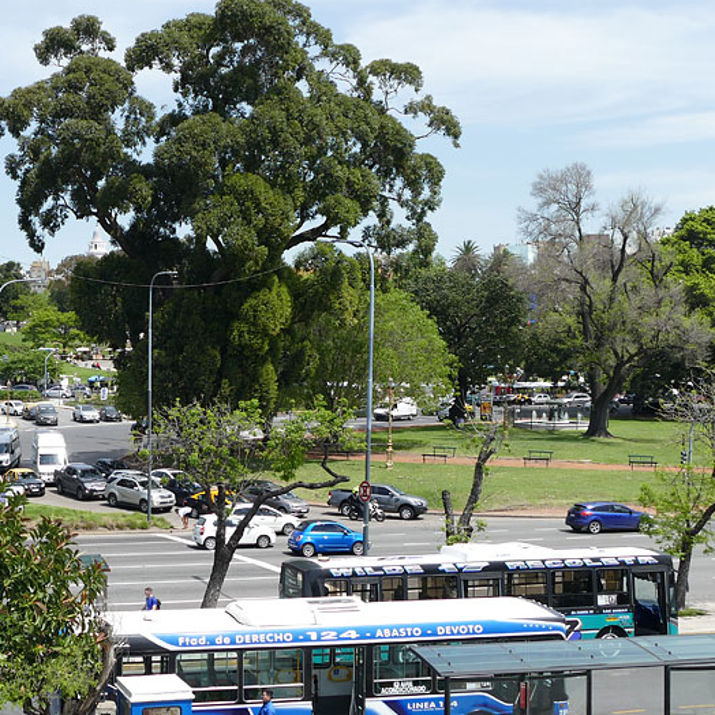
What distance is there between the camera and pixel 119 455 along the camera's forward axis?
74569 mm

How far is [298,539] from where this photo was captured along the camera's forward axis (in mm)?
40881

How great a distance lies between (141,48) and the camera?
200 ft

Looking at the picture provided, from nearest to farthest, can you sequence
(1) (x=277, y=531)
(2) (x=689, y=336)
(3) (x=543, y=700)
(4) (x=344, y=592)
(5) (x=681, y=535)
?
(3) (x=543, y=700) → (4) (x=344, y=592) → (5) (x=681, y=535) → (1) (x=277, y=531) → (2) (x=689, y=336)

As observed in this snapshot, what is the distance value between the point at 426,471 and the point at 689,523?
31.4 metres

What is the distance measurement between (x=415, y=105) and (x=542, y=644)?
5093cm

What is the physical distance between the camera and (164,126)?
62296mm

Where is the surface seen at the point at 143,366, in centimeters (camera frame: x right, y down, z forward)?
(-1126, 47, 5921)

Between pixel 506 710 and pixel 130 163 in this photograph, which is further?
pixel 130 163

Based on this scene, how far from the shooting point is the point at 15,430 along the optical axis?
68.6 meters

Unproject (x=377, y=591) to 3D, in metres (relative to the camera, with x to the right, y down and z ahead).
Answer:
(0.44, 5.17, 24.79)

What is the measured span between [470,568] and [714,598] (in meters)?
13.0

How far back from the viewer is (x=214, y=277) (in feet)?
199

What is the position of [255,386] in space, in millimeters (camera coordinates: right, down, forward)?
(-5385, 1554, 59496)

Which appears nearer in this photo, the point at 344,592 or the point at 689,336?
the point at 344,592

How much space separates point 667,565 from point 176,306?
123 feet

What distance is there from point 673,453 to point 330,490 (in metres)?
28.7

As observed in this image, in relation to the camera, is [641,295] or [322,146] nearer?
[322,146]

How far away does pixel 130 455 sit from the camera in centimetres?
6922

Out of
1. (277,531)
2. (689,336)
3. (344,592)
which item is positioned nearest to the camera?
(344,592)

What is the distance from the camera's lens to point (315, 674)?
65.0 feet

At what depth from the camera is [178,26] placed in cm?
6217

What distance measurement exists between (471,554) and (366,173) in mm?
37812
